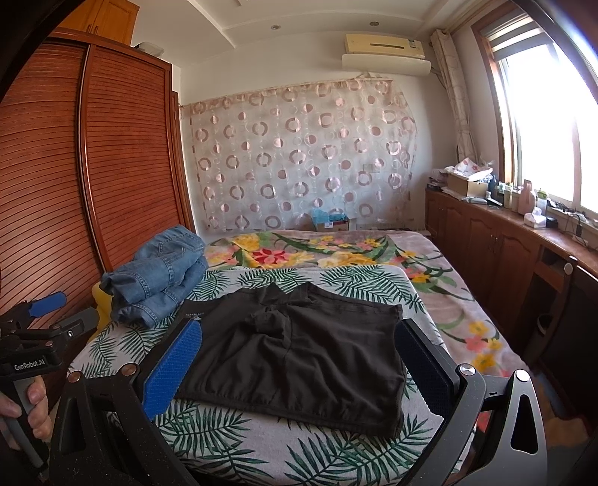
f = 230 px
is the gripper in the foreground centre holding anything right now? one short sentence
No, its jaws are wide open and it isn't holding anything.
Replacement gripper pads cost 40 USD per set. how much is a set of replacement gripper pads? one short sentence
A set costs 40 USD.
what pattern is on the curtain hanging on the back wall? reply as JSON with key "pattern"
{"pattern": "circles/rings"}
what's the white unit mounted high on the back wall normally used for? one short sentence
It's an air conditioner, used to cool or heat the room.
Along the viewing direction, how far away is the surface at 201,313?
39.8 centimeters
